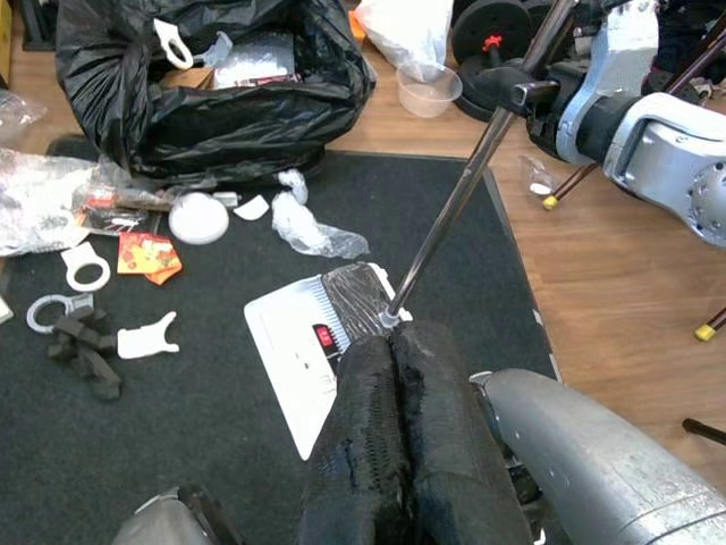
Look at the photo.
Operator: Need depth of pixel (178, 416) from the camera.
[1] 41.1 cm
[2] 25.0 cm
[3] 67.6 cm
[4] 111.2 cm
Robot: 3
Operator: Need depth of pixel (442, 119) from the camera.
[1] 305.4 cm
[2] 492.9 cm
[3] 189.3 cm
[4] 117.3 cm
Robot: 4
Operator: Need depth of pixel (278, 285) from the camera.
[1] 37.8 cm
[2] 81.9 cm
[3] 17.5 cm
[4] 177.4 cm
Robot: 2
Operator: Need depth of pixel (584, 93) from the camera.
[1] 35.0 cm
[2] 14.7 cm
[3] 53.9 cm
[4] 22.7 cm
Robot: 1
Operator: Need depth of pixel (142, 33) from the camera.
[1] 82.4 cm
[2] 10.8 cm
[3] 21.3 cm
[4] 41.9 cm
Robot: 1
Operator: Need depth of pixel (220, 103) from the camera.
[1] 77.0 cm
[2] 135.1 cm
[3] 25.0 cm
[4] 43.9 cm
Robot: 1
